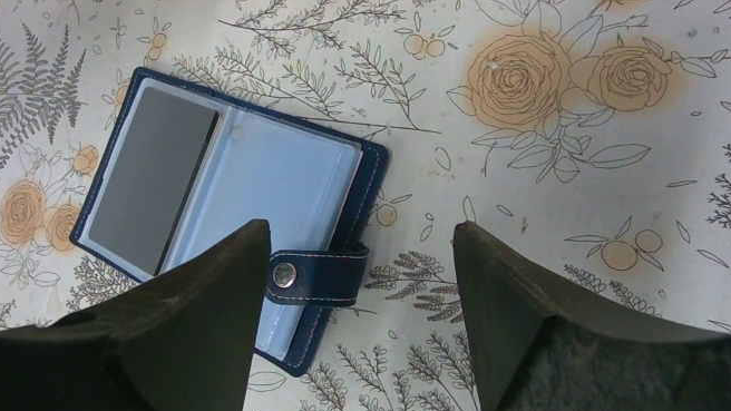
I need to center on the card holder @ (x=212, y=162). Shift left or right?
Left.
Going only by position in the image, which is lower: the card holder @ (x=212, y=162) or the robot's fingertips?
The robot's fingertips.
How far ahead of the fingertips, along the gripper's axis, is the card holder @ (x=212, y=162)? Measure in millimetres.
70 mm.
